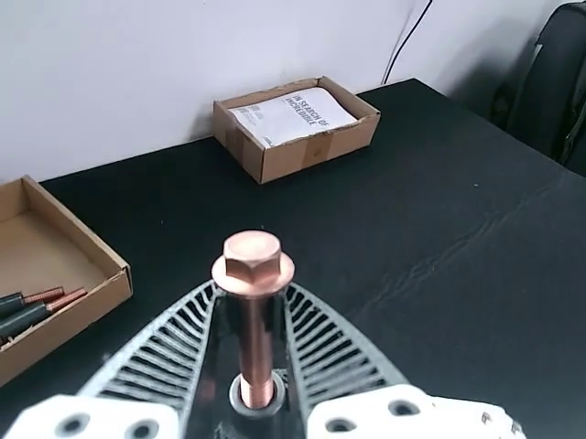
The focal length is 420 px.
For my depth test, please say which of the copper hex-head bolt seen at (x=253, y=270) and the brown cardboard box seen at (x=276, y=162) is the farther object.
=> The brown cardboard box.
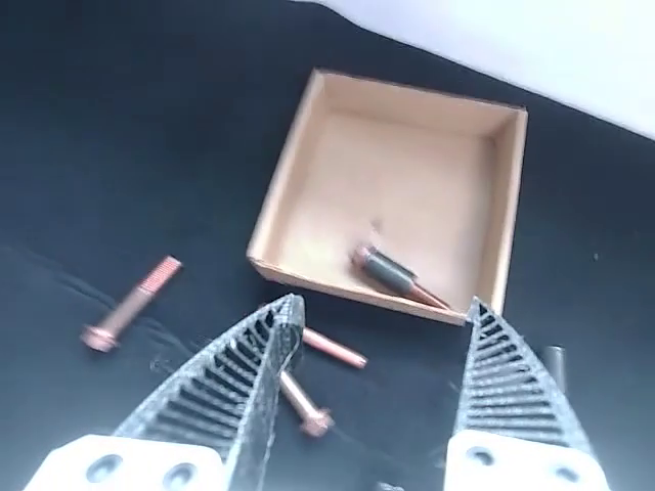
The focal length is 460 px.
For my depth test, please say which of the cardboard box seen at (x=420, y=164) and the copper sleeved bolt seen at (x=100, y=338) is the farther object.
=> The cardboard box.
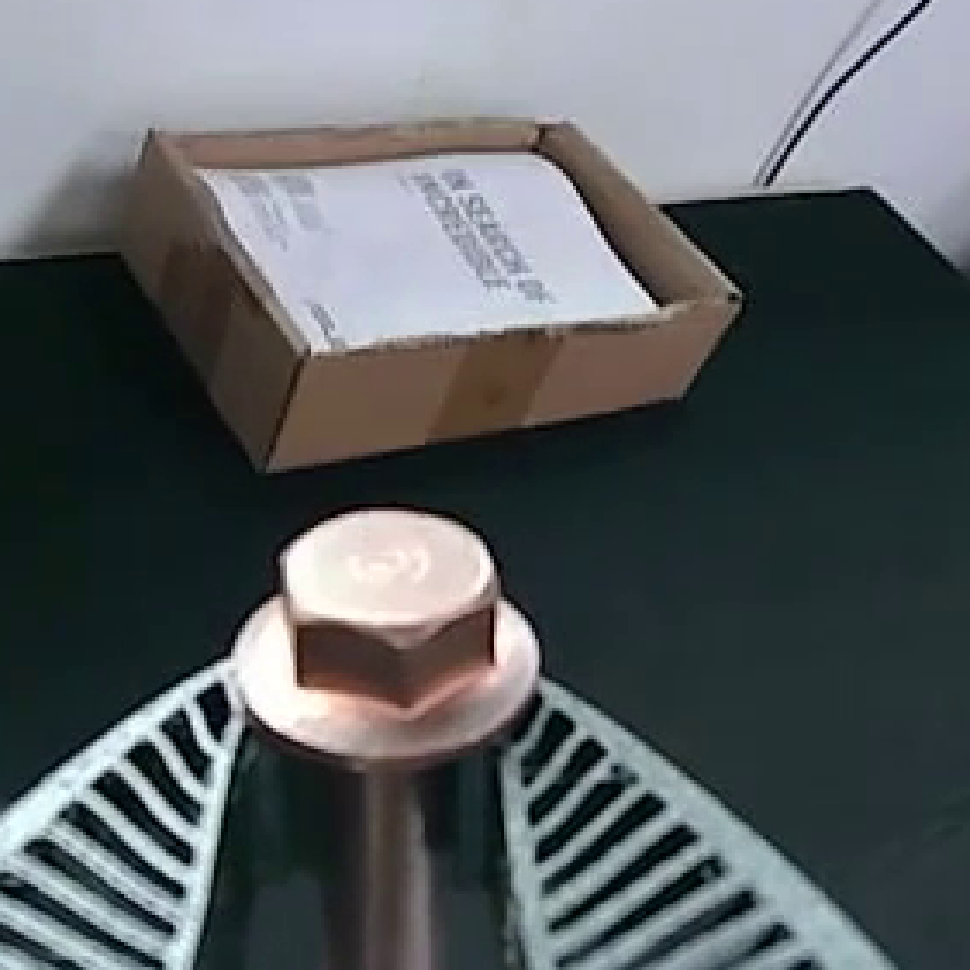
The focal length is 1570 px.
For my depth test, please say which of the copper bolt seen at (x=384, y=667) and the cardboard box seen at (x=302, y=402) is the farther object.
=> The cardboard box.
